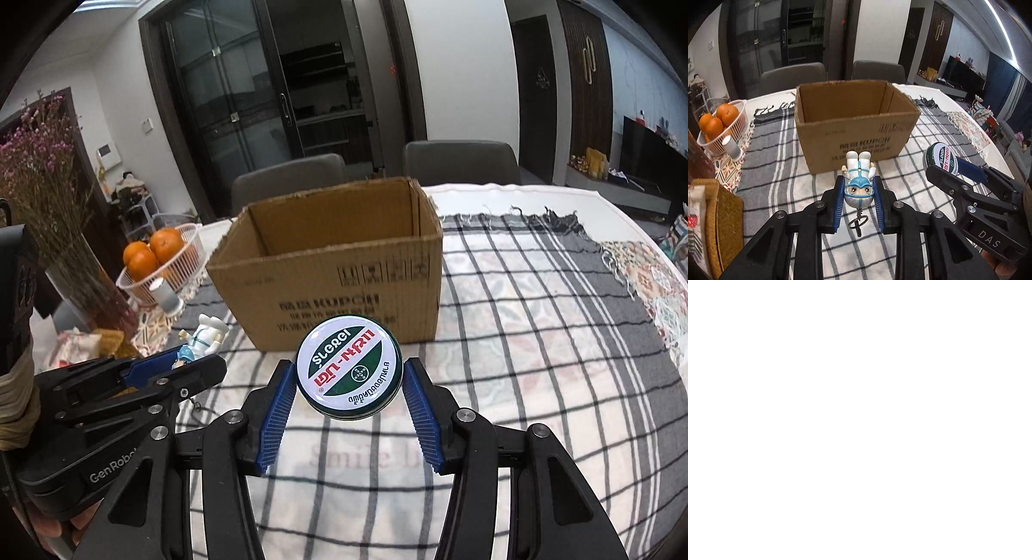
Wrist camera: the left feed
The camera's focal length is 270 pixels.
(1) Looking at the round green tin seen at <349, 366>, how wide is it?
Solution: 4.7 centimetres, roughly.
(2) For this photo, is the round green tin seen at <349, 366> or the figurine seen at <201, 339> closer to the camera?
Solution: Closer: the round green tin
